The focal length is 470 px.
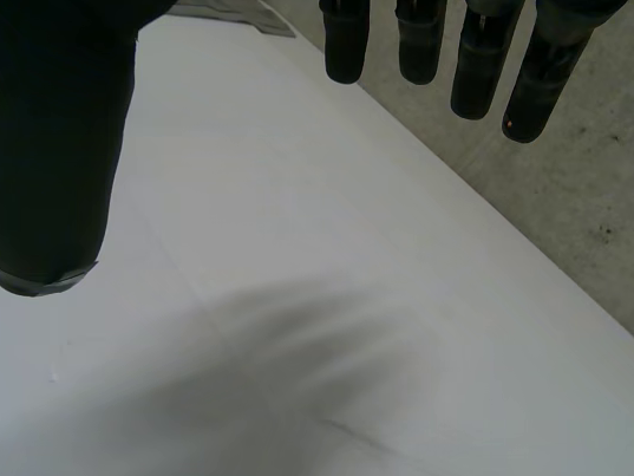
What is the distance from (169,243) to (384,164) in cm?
34.6

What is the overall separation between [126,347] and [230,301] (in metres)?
0.064

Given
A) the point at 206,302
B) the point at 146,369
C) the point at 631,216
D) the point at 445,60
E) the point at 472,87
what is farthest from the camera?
the point at 445,60

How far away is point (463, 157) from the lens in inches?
27.80

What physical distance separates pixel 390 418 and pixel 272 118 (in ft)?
1.076

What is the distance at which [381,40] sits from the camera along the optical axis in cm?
78.1

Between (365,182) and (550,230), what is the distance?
316mm

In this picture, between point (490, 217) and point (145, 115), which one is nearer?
point (145, 115)

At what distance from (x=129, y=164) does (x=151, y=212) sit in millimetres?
45

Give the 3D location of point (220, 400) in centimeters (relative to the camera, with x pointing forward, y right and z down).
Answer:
(20.6, -4.3, 7.2)

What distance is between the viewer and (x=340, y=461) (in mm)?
213

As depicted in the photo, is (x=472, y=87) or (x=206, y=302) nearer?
(x=472, y=87)

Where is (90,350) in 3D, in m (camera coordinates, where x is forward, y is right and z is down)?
(0.193, -0.094, 0.046)

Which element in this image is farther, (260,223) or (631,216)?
(631,216)

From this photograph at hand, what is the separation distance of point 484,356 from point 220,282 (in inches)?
8.20

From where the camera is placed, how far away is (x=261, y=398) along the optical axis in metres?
0.217

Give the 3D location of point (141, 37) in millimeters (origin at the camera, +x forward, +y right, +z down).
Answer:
(467, -175, -199)

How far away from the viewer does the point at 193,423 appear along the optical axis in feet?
0.626

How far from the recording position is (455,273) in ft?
1.397

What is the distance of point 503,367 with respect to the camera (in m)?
0.345

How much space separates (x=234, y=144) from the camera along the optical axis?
0.393 meters

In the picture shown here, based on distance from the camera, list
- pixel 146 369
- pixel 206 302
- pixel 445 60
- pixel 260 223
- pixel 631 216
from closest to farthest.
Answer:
pixel 146 369, pixel 206 302, pixel 260 223, pixel 631 216, pixel 445 60

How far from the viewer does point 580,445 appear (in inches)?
12.56
